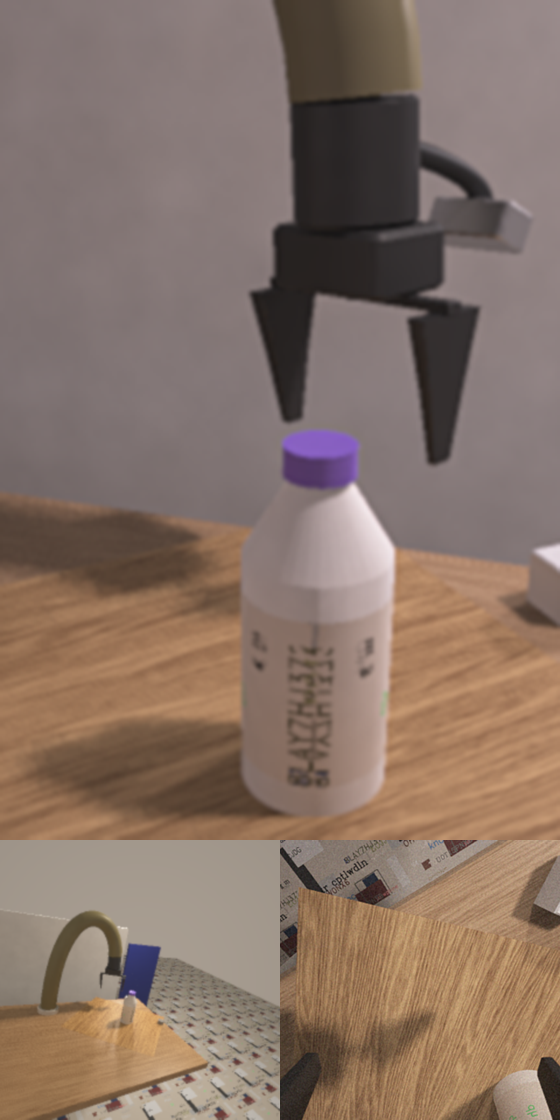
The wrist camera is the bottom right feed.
Q: From this vantage point, how far off is the spot at <354, 911> in metres?
A: 0.185
Q: Depth of the spot at <363, 882> from the viewer in metres?
A: 0.975
Q: Need to know the nearer one: the spot at <498, 915> or the spot at <411, 1002>.
A: spot at <498, 915>
Q: How far back from the lens is the spot at <392, 963> in metres?
A: 0.203
Q: Tell me how far into the scene the spot at <287, 1000> sits, measured from the camera. In metres, please.
A: 0.216
Q: From this vantage point, how far off is the spot at <553, 983> in metres?
A: 0.214
